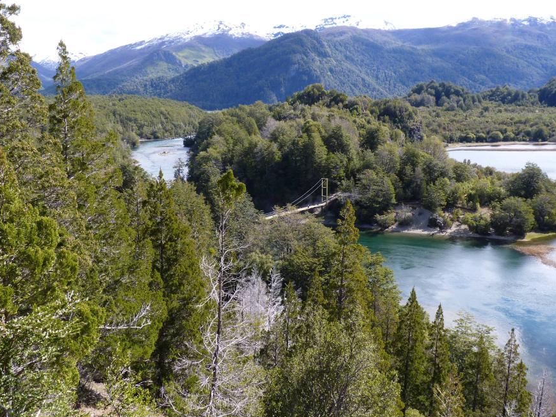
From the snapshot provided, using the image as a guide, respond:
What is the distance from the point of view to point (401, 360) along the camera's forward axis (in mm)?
23030

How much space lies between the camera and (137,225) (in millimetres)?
23305

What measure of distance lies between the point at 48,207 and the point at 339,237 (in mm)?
15667

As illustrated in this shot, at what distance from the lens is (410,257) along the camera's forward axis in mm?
51858

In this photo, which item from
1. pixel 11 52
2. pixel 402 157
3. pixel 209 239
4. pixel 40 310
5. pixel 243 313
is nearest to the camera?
pixel 40 310

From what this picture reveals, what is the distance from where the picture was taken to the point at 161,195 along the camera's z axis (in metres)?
20.0

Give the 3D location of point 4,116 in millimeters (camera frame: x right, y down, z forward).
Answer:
(-8378, -2828, 12404)

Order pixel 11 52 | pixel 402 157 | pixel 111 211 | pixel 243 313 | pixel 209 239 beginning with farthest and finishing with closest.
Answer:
pixel 402 157, pixel 209 239, pixel 243 313, pixel 111 211, pixel 11 52

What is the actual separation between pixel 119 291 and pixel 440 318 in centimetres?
1668

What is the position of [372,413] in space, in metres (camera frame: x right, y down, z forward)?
(2.80, 6.09, 12.44)

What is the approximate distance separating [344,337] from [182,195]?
31.1 meters

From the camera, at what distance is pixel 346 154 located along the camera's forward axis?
72.9 m

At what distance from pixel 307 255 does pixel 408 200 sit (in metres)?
38.6

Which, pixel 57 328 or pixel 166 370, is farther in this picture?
pixel 166 370

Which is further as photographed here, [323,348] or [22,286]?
[323,348]

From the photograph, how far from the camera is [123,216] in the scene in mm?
18960

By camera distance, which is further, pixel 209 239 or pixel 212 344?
pixel 209 239

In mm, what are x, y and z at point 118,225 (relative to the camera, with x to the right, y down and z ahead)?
(-7099, 737, 18174)

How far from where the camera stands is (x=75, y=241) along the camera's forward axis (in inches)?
527

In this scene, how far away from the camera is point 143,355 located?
54.1ft

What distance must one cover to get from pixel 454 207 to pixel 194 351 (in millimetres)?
57897

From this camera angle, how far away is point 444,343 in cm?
2296

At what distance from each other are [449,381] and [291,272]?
1693cm
